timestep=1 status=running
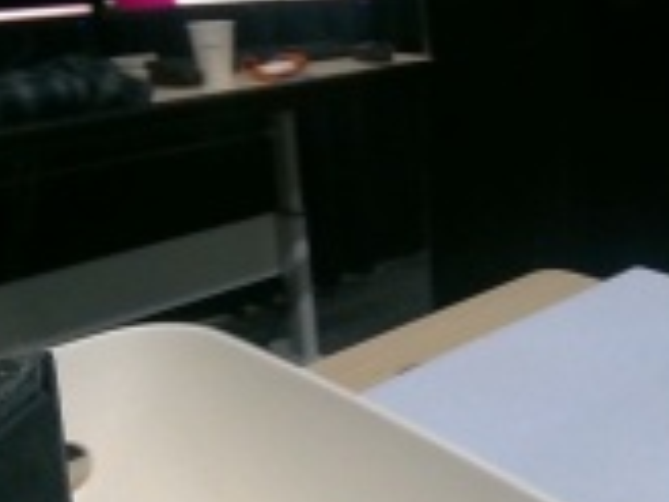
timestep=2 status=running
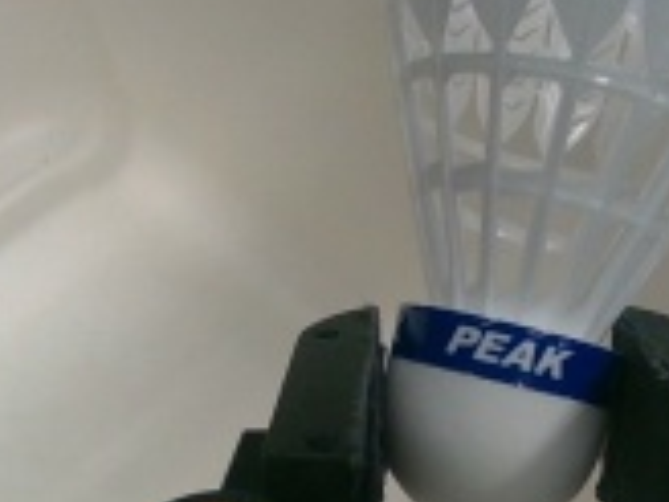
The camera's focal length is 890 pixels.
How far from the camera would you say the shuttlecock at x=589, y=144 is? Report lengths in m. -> ~0.08 meters.
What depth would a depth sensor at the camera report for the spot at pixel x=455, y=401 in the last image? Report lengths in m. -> ~0.09 meters.
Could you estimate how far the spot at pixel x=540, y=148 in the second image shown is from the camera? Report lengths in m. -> ~0.08 meters.
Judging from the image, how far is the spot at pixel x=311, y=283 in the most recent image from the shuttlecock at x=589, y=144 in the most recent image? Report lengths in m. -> ~0.20 meters.
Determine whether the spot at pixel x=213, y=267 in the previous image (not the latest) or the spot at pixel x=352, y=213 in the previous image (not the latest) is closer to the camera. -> The spot at pixel x=213, y=267 in the previous image (not the latest).
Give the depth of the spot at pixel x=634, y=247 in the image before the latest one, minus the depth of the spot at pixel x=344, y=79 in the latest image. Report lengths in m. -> 1.51 meters.
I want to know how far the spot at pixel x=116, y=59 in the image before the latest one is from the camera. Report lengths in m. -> ~1.80 meters.
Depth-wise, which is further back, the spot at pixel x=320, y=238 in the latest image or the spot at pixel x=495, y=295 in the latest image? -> The spot at pixel x=320, y=238 in the latest image.
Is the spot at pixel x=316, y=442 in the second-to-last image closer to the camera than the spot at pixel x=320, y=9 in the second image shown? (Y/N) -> N.
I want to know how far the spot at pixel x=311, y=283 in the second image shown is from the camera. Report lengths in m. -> ~0.28 meters.
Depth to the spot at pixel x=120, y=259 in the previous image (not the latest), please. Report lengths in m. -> ~2.03 meters.
